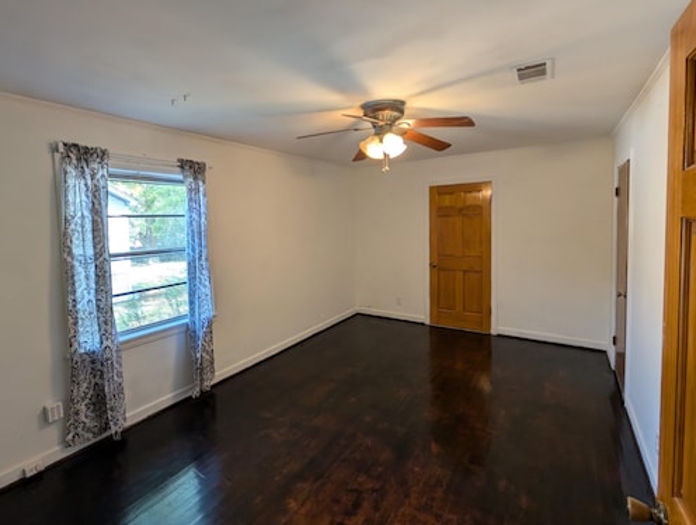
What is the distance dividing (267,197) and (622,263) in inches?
139

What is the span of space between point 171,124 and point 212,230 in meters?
1.06

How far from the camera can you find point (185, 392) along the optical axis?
3.47 metres

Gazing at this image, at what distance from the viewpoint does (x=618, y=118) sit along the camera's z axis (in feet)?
11.4

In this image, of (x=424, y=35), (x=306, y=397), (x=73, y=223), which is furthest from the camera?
(x=306, y=397)

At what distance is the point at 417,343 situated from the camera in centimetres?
503

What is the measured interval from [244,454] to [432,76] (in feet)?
8.96

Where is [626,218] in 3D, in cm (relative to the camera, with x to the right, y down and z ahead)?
(243, -41, 361)

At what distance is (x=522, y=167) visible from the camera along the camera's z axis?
4845 millimetres

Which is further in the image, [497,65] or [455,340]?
[455,340]

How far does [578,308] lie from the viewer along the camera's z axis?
4.75 m

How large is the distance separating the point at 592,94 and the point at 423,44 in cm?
162

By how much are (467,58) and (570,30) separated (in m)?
0.43

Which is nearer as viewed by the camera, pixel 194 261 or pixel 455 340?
pixel 194 261

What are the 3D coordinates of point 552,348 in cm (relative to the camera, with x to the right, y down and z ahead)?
(234, 99, 480)

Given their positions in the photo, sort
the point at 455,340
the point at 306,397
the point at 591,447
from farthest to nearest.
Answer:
the point at 455,340, the point at 306,397, the point at 591,447

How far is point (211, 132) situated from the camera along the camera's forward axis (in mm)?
3312

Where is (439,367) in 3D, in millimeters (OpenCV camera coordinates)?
(945, 1097, 4270)

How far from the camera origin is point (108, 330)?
2674 mm

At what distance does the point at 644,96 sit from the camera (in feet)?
8.70

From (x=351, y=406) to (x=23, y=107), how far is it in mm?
3264

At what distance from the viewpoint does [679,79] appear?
3.14 feet

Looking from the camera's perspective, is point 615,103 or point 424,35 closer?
point 424,35
